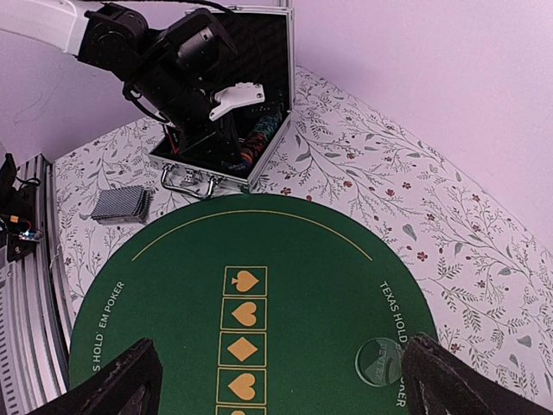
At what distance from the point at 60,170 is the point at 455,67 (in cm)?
81.7

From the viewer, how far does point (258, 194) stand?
0.468 m

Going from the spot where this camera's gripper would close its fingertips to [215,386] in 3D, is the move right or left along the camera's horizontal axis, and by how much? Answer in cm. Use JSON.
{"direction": "left", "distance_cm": 7.1}

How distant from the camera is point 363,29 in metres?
0.546

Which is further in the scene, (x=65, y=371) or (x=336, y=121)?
(x=336, y=121)

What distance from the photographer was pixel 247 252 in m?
0.399

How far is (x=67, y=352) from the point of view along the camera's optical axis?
30.3 centimetres

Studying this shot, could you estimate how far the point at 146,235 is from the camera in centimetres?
41.6

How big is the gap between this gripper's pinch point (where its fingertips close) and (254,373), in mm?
245

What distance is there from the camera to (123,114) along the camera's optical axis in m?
0.658

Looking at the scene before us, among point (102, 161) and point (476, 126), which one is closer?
point (476, 126)

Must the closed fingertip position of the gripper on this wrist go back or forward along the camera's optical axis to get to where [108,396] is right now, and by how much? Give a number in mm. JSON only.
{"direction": "back", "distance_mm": 35}

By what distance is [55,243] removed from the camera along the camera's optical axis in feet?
1.326

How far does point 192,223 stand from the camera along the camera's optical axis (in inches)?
16.96

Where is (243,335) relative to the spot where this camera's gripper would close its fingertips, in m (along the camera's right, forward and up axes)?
(-0.042, 0.230, -0.101)

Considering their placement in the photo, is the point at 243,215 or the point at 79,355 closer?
the point at 79,355

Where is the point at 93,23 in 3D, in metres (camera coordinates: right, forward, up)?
(-0.183, 0.215, 0.181)

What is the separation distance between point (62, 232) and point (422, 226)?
0.603 meters

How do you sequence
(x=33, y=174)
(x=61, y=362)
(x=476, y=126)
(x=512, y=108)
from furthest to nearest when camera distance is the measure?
(x=33, y=174)
(x=476, y=126)
(x=512, y=108)
(x=61, y=362)

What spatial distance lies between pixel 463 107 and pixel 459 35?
0.432 ft

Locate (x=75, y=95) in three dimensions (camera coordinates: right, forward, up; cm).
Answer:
(-47.5, 54.6, 25.9)

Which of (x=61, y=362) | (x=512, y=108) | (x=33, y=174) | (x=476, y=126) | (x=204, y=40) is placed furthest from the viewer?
(x=33, y=174)

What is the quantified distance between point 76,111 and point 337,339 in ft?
2.372

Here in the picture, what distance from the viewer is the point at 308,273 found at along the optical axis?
0.377 meters

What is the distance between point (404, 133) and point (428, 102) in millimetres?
92

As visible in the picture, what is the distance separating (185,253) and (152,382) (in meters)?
0.324

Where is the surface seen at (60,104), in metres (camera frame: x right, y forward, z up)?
(-0.512, 0.533, 0.238)
